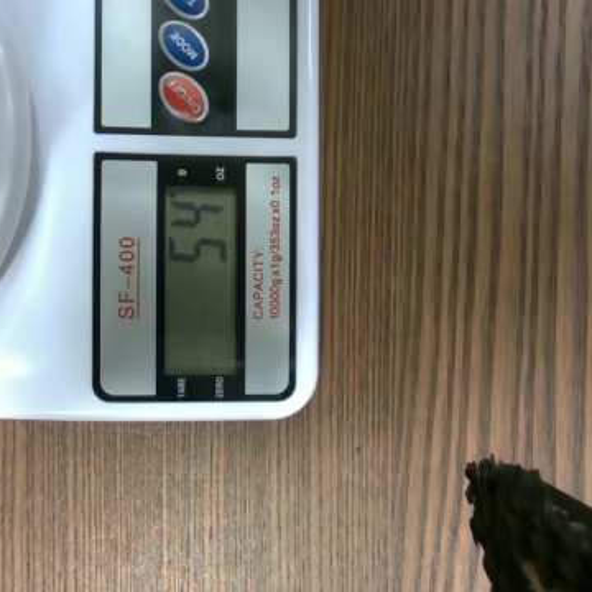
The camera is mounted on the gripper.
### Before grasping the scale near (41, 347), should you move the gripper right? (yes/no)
no

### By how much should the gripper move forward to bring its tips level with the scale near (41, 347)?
0.054 m

